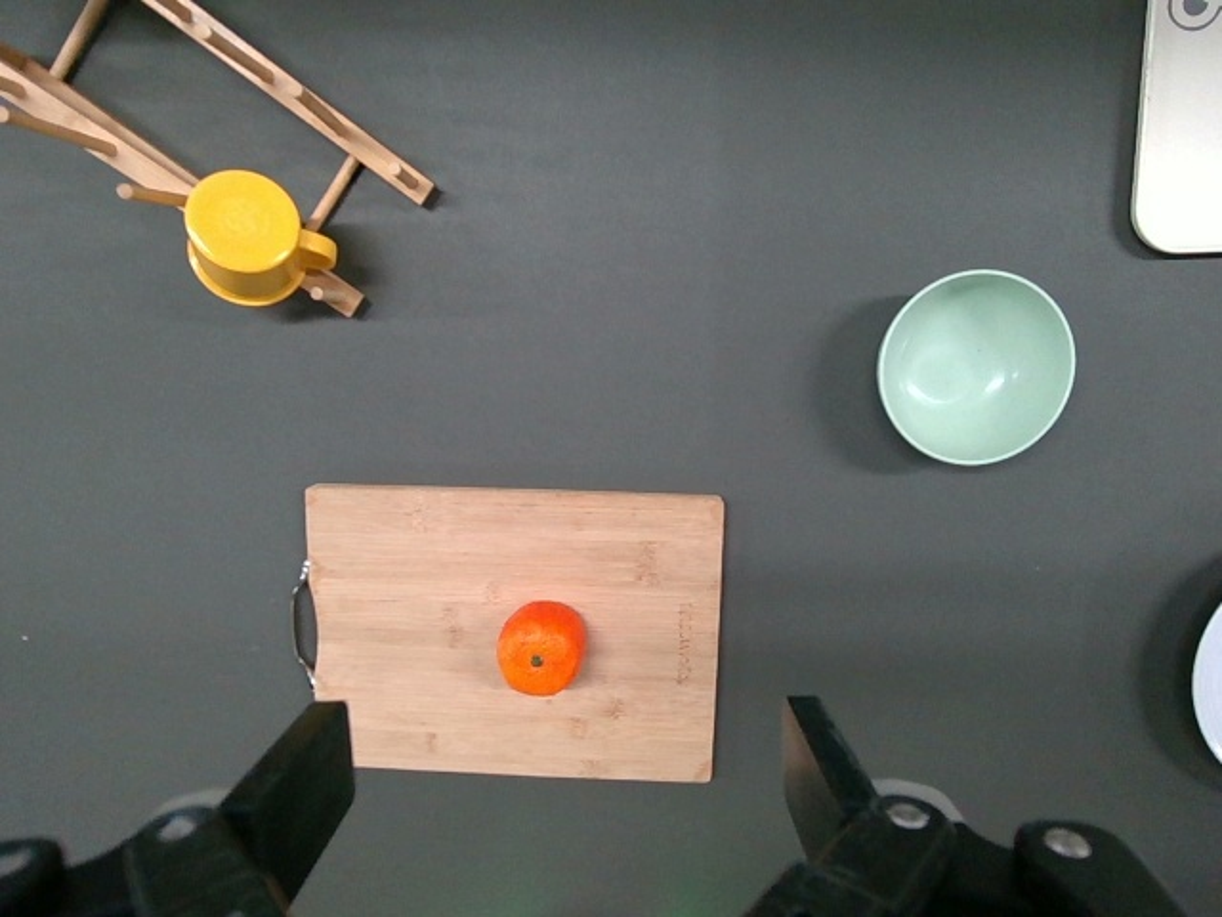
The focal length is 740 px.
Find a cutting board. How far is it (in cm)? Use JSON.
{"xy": [422, 572], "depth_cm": 59.4}
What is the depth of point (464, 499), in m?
0.58
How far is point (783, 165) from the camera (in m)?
0.55
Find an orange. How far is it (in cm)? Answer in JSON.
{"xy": [541, 648], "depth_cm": 53.8}
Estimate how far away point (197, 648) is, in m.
0.62
